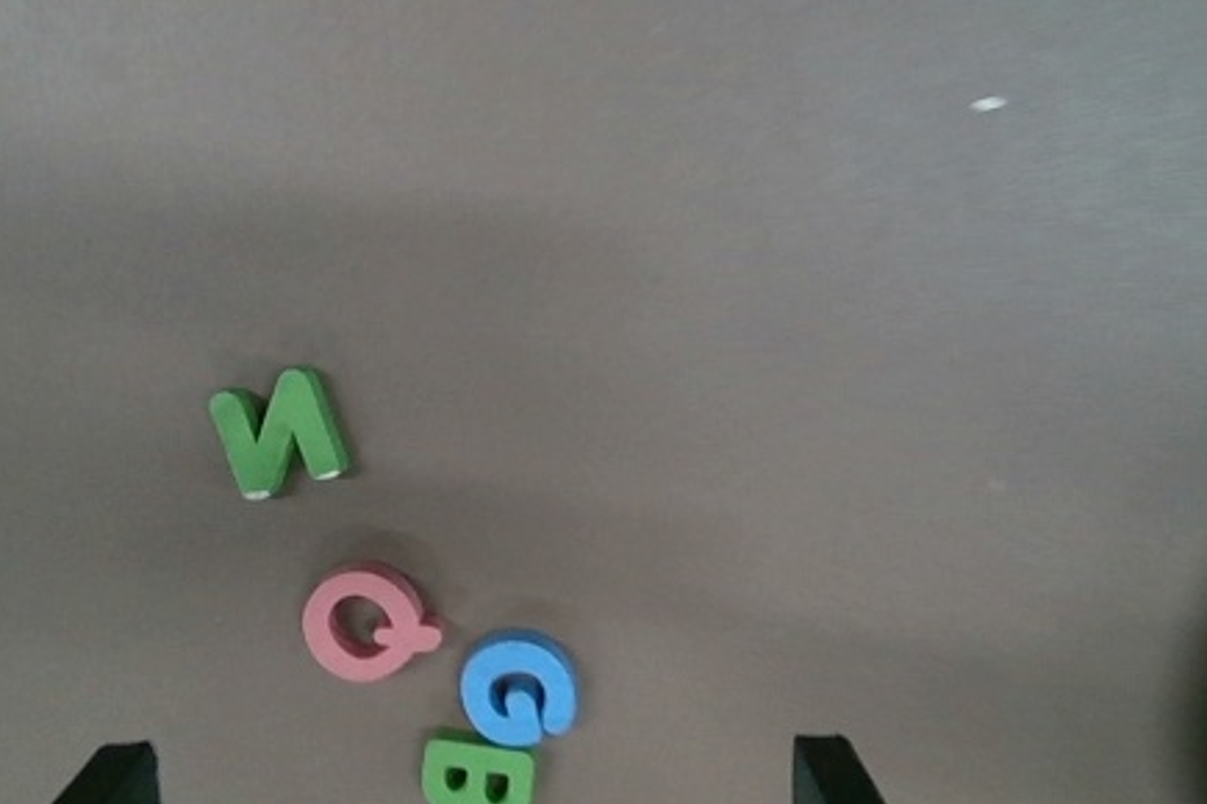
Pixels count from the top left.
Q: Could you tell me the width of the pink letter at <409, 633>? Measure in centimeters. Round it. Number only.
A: 4
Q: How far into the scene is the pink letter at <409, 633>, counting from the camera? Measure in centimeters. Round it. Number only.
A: 30
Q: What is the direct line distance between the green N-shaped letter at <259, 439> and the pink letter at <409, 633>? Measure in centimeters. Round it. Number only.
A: 7
